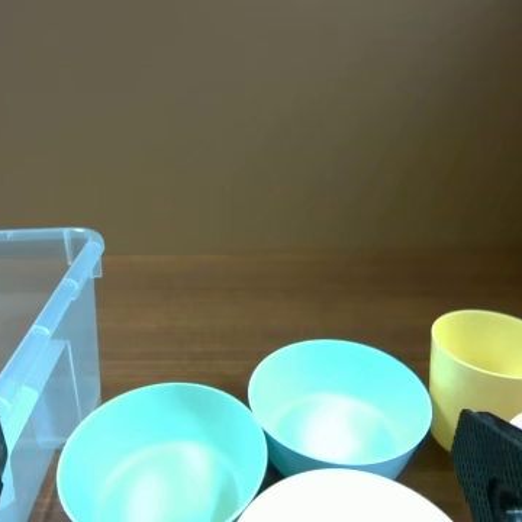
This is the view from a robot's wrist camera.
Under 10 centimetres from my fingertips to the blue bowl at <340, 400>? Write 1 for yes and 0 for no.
0
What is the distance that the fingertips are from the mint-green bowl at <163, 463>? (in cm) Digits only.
25.0
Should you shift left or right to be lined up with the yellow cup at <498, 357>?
right
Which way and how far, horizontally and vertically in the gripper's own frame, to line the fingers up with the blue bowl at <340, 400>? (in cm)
7.6 right / 18.3 down
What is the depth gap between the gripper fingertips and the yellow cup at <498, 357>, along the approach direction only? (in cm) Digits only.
20.7
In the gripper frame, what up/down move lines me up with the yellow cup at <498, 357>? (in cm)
13.4 down
